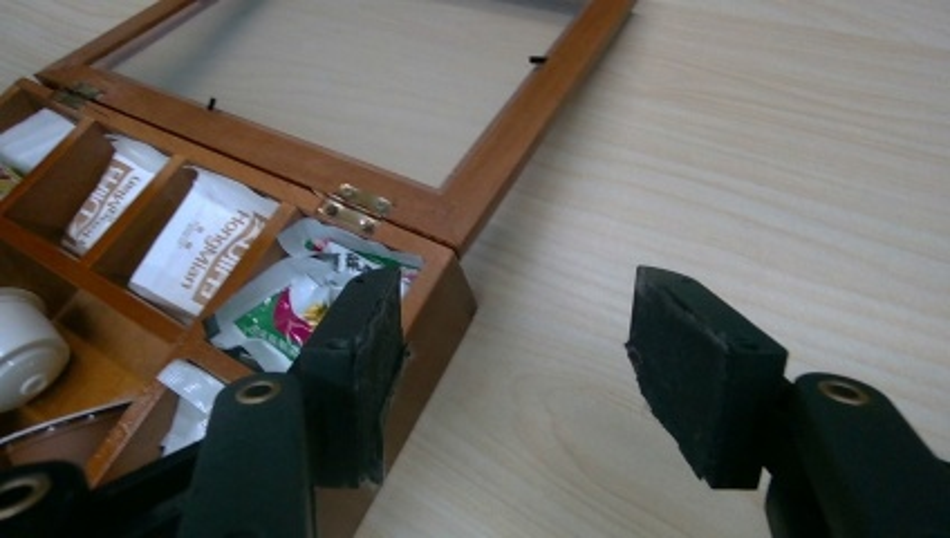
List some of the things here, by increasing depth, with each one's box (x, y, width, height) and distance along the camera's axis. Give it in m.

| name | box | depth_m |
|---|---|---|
| white paper packet | [157, 359, 67, 96] | 0.150 |
| white paper packet | [130, 168, 148, 150] | 0.196 |
| white paper packet | [63, 137, 105, 119] | 0.226 |
| white paper packet | [0, 110, 74, 65] | 0.231 |
| wooden box | [0, 0, 632, 484] | 0.257 |

